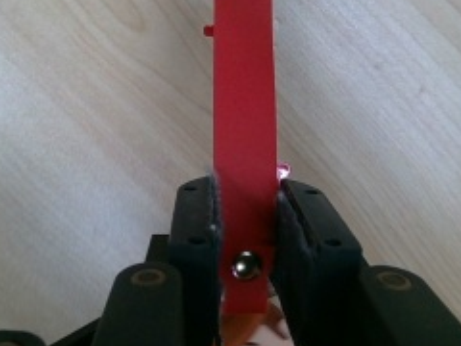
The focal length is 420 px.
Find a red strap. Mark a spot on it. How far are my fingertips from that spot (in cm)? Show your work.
Where the fingertips would meet: at (245, 231), depth ≈ 11.2 cm
Red strap: at (242, 12), depth ≈ 9.8 cm
Ahead = object depth - fingertip depth = 9.8 - 11.2 = -1.4 cm
Right of the fingertips ≈ -0.2 cm
Down from the fingertips ≈ -5.3 cm
Total distance = sqrt(ahead^2 + right^2 + down^2) = sqrt((-1.4)^2 + (-0.2)^2 + (-5.3)^2) = 5.5 cm
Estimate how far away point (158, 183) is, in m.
0.17
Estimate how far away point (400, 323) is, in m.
0.06
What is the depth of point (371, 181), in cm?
16.9
